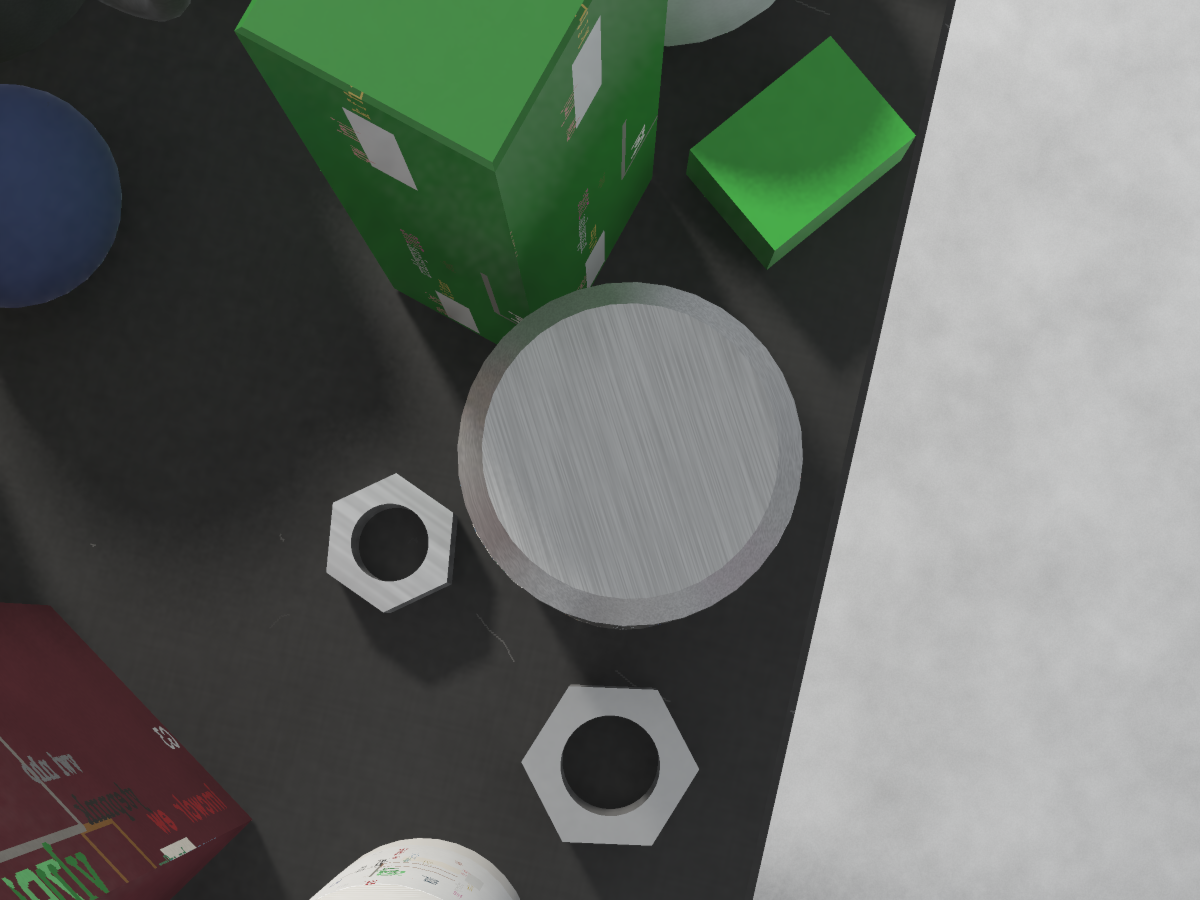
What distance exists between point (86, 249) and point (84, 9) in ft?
0.224

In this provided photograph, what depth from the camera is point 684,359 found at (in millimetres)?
300

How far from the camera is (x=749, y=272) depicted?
43.7 cm

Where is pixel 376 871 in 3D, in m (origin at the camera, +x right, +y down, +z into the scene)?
(-0.041, 0.078, 0.366)

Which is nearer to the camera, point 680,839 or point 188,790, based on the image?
point 188,790

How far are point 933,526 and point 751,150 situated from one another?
0.660m

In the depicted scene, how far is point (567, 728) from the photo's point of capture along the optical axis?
41.1cm

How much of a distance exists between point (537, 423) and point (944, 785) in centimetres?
78.6

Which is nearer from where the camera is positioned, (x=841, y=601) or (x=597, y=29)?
(x=597, y=29)

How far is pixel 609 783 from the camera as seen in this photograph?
42.6cm

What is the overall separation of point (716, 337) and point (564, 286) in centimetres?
9.1

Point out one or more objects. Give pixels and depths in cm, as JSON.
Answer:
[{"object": "block", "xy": [798, 152], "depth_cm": 41.7}, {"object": "nut", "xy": [351, 529], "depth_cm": 41.8}]

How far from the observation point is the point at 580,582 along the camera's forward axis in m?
0.297

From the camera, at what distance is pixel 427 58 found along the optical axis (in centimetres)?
25.0

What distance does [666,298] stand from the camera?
0.992ft

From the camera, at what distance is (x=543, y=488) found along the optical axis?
0.978 ft

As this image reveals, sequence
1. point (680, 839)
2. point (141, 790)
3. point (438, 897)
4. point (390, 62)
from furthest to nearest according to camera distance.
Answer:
point (680, 839)
point (141, 790)
point (438, 897)
point (390, 62)

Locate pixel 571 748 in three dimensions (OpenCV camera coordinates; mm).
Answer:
(-6, 65, 427)
